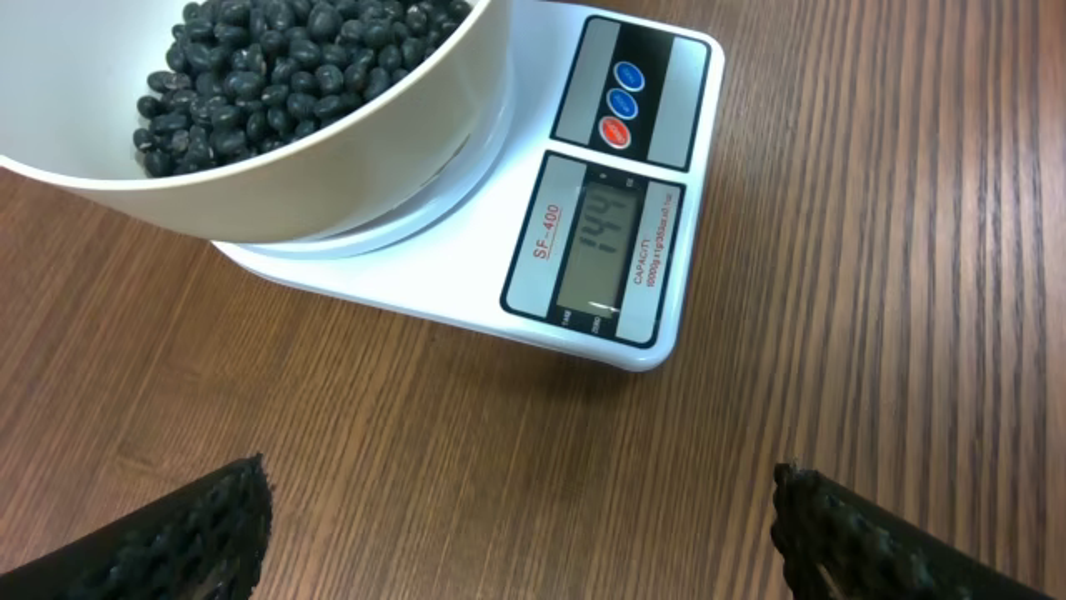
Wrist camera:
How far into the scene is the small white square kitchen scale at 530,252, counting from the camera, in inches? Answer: Around 7.8 inches.
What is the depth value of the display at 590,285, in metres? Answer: Maybe 0.194 metres.
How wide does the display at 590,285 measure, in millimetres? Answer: 19 millimetres, roughly.
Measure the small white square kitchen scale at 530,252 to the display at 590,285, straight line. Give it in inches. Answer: Estimated: 1.0 inches.
